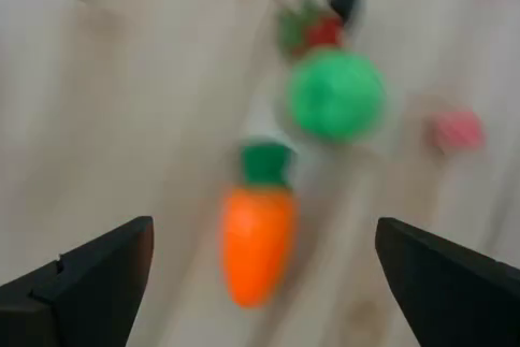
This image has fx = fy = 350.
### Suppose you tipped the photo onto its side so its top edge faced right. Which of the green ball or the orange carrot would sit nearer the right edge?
The green ball.

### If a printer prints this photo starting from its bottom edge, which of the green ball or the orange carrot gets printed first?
The orange carrot.

